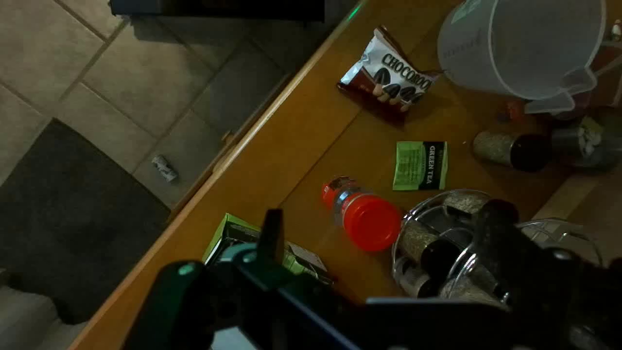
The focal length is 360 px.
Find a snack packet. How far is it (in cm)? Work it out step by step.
Position in the image: (393, 78)
Opposite edges: (360, 58), (416, 101)
Span in the image = sqrt((416 - 360)^2 + (101 - 58)^2) = 71 px
Real span ≈ 8.6 cm
Depth = focal length * real span / span in the image = 360 * 8.6 / 71 = 43.6 cm
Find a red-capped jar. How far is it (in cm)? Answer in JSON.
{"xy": [371, 224], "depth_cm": 34.1}
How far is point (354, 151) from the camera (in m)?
0.460
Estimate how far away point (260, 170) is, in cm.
44.2
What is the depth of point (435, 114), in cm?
47.4
